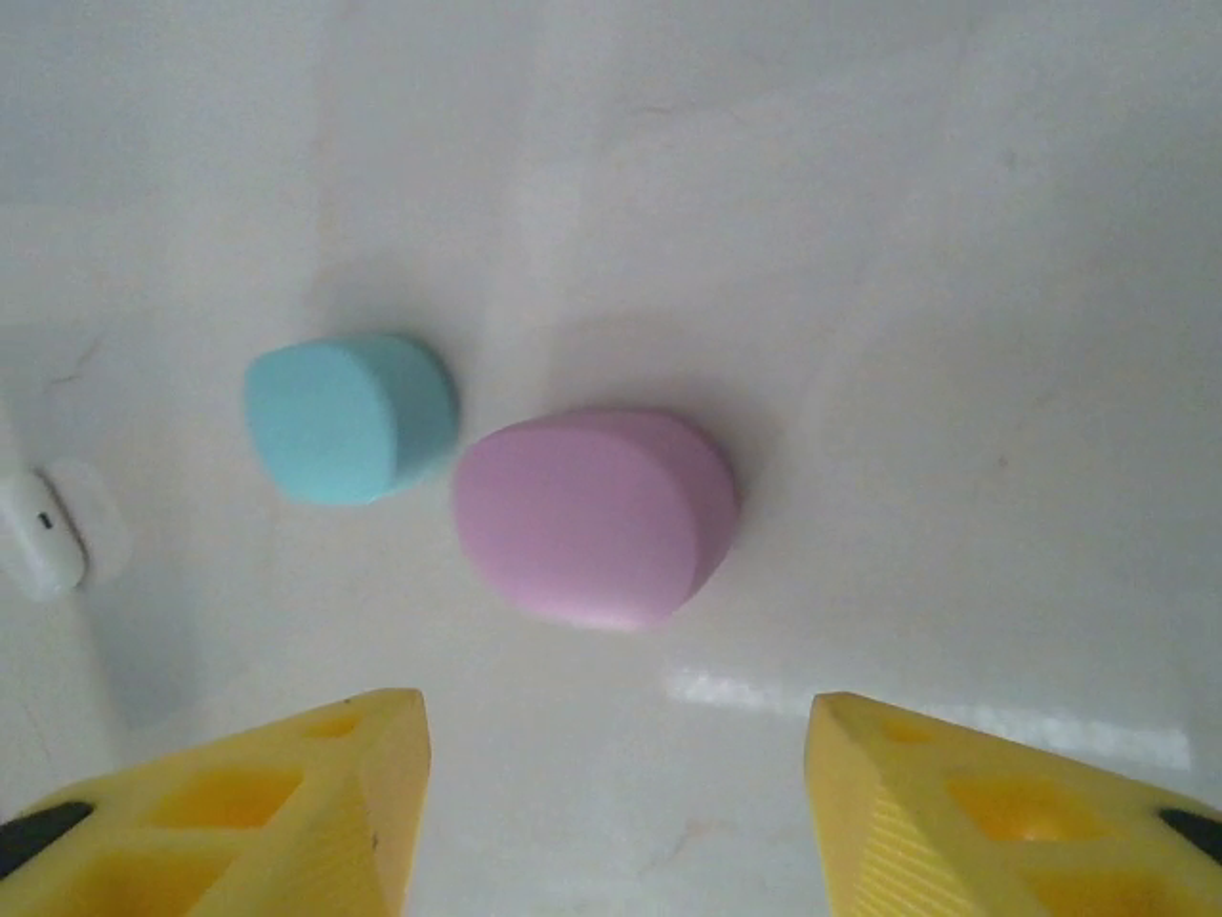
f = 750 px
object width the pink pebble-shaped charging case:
0.060 m
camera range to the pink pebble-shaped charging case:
0.138 m
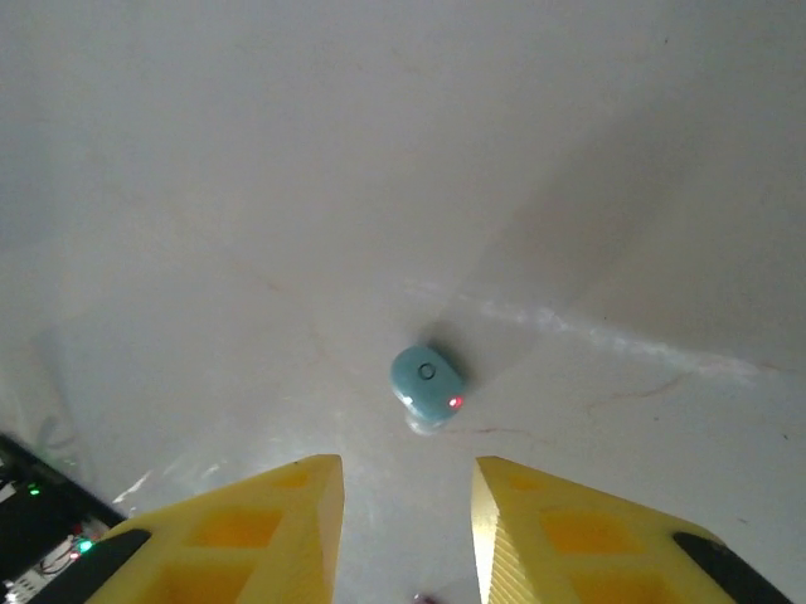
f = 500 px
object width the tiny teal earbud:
0.016 m
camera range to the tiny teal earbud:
0.126 m
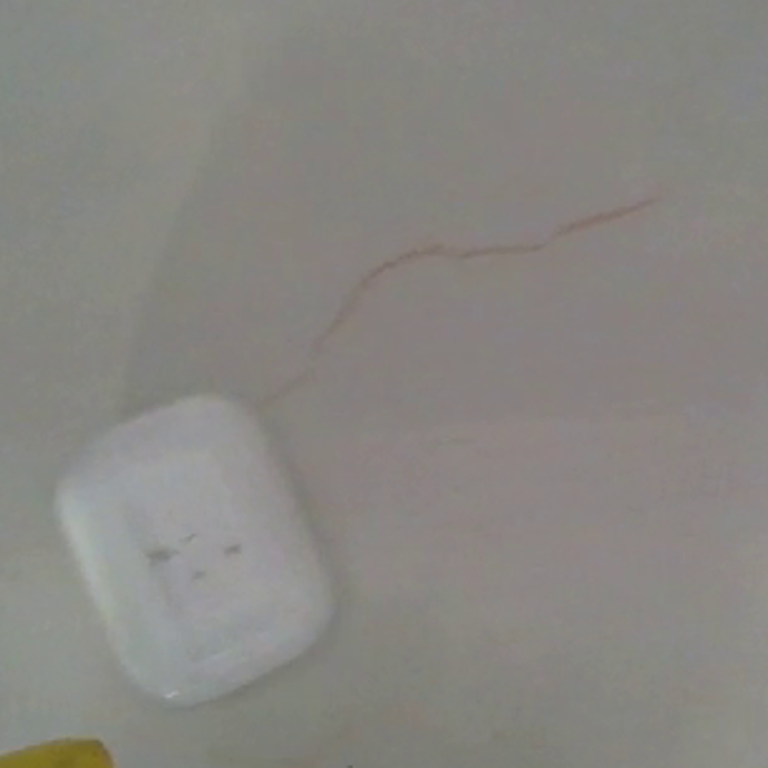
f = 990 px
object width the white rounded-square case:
0.045 m
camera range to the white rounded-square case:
0.196 m
